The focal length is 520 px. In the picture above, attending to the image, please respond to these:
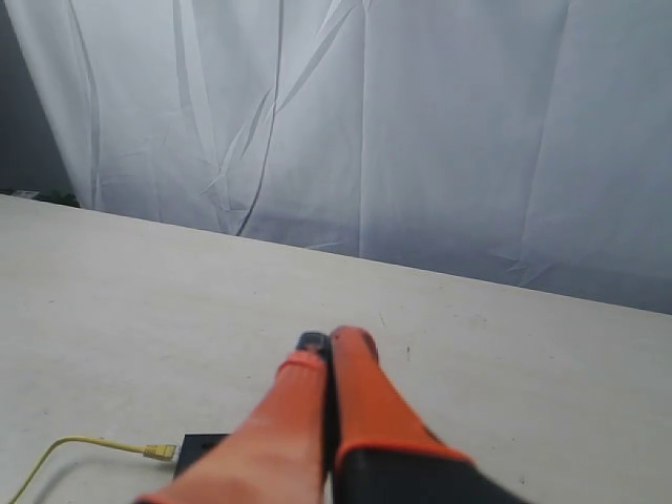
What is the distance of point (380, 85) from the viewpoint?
2.362ft

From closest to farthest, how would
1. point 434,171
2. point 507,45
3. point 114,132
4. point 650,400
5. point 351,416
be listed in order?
1. point 351,416
2. point 650,400
3. point 507,45
4. point 434,171
5. point 114,132

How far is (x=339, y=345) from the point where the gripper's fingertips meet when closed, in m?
0.017

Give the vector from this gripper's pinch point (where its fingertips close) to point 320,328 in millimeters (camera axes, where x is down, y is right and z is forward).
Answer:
(89, -16, 520)

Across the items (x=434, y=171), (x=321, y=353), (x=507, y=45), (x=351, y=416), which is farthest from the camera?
(x=434, y=171)

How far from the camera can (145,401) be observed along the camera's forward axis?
0.536 meters

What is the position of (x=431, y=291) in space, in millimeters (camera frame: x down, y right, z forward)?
(84, 133, 712)

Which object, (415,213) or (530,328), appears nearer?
(530,328)

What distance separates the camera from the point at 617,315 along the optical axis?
67.2 cm

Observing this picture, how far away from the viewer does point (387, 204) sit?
803 mm

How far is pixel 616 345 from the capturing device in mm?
619

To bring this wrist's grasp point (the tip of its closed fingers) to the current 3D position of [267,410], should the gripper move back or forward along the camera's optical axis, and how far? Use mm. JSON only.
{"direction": "back", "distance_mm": 39}

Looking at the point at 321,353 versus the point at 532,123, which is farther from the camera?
the point at 532,123

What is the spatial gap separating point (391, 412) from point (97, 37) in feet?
3.017

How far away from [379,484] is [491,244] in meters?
0.748

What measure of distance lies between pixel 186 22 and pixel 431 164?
41.9cm

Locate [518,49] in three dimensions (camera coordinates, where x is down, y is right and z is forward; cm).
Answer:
(-22.2, 22.6, 64.1)

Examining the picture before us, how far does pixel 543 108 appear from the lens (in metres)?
0.663

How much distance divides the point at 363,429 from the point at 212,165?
85.1 cm

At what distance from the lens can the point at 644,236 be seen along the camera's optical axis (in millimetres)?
695

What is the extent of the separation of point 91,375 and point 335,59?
502mm

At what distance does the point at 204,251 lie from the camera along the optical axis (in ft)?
2.604

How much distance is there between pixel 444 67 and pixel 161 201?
57.4 cm

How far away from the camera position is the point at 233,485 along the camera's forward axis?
0.199 ft

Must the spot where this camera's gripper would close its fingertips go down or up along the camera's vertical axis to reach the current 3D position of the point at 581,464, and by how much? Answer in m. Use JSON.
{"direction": "down", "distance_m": 0.182}

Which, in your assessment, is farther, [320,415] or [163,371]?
[163,371]

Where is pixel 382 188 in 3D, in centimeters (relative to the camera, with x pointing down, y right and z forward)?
(-6.5, 7.4, 79.3)
